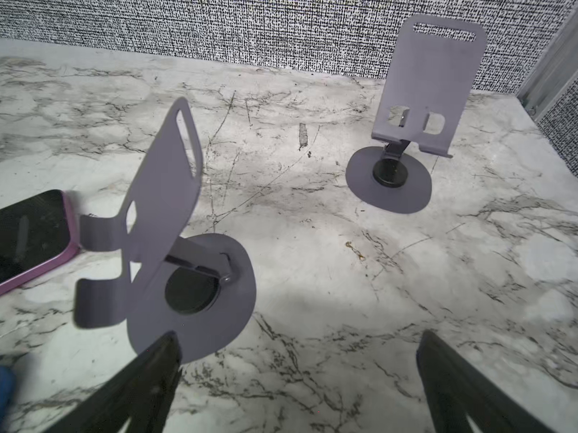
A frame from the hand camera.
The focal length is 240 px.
Please tell me whether the spot at (482, 344) or the purple stand located at (167, 209) is farther from the camera.

the spot at (482, 344)

Give the depth of the spot at (499, 48) relative to the camera. Report lengths in mm.

approximately 310 millimetres

distance from the spot at (287, 405) to the purple stand located at (167, 209)? Report lengths in mm.

approximately 117 millimetres

From the camera's viewpoint, is the spot at (237, 383) closer in than the spot at (445, 239)? Yes or no?

yes

When you look at this photo, can you tell me which of the two, the spot at (287, 405) or the spot at (301, 154), is positioned farther away from the camera that took it?

the spot at (301, 154)

